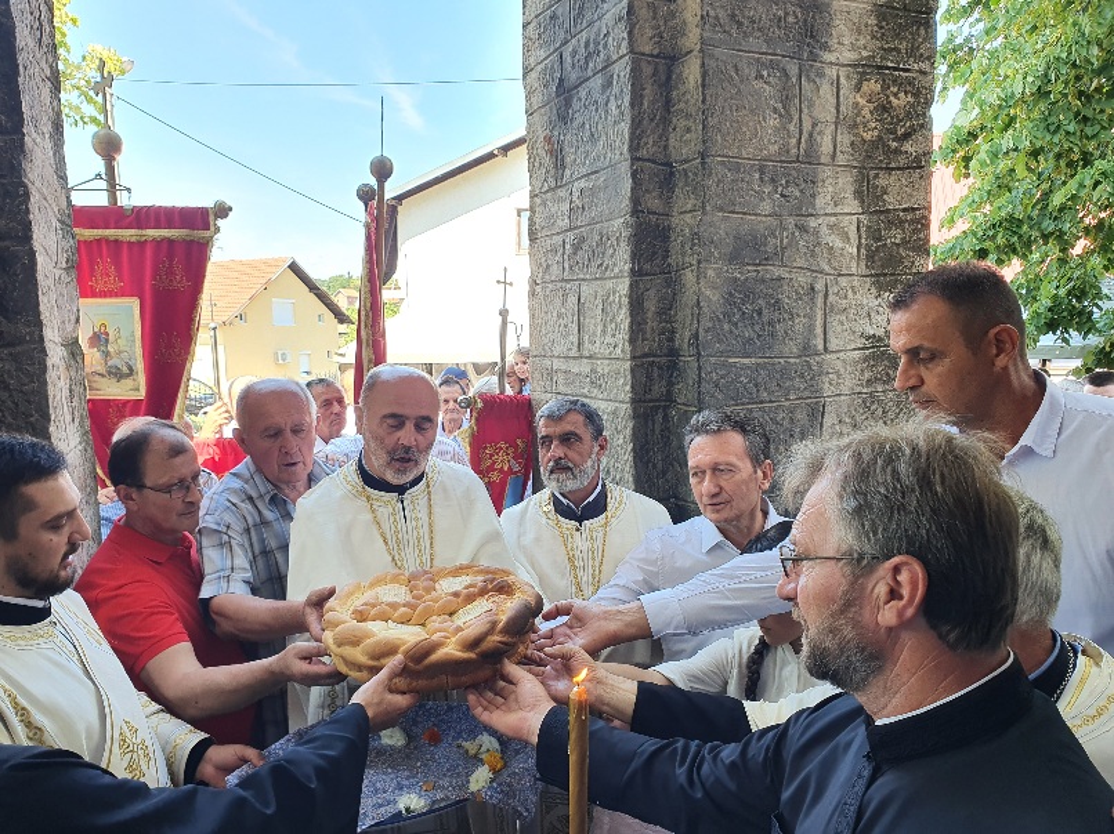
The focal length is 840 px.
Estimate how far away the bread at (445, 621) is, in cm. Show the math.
Edge pixels: (321, 638), (541, 611)
Actual span ≈ 35.5 cm
Span in the image = √((541 − 321)² + (638 − 611)²) = 222 px
Depth = focal length × actual span ÷ span in the image = 840 × 35.5 ÷ 222 = 134.3 cm
